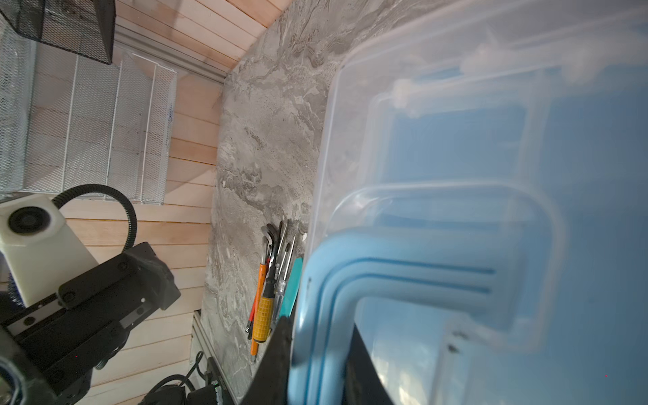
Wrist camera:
(1) Compute the depth of the surface at <275, 257> in camera coordinates. Give it in cm. Reply in plain English.
Solution: Depth: 35.6 centimetres.
(2) Compute the depth of the surface at <149, 376> in camera coordinates. Give it in cm. Reply in plain English.
Solution: Depth: 69.8 centimetres.
(3) Compute the depth of the surface at <220, 118> in camera coordinates. Give it in cm. Reply in plain English.
Solution: Depth: 68.5 centimetres.
